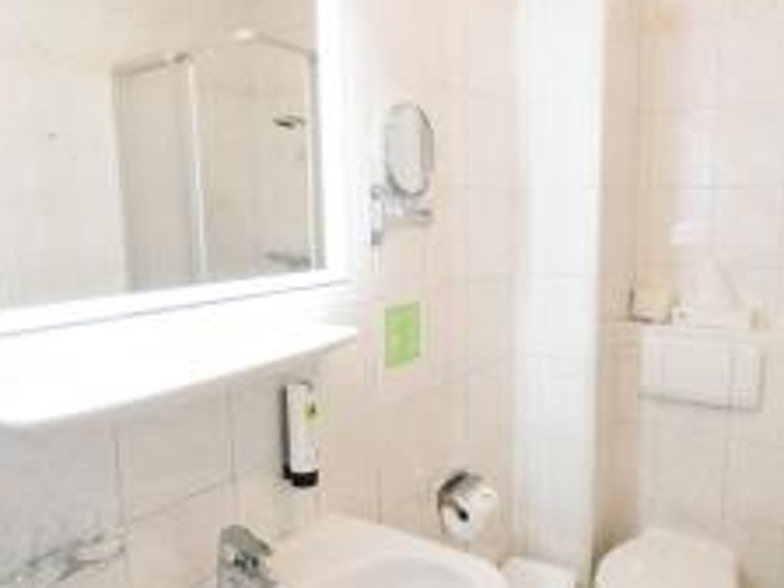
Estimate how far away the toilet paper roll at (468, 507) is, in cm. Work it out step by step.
Endpoints: (468, 472), (468, 543)
Physical size ≈ 17.9 cm
Size in the image = 543 - 472 = 71 px
Focal length ≈ 640 px
Depth = focal length * physical size / size in the image = 640 * 17.9 / 71 = 161.4 cm
